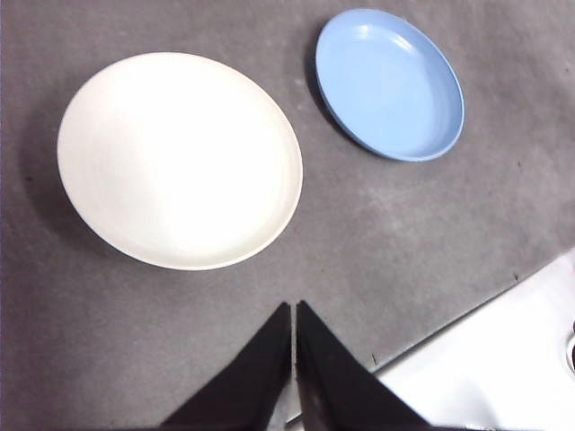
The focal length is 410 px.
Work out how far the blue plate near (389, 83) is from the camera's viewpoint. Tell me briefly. Approximately 19.7 inches.
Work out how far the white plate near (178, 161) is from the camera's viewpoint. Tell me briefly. Approximately 14.5 inches.
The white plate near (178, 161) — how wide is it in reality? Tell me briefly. Something like 7.9 inches.
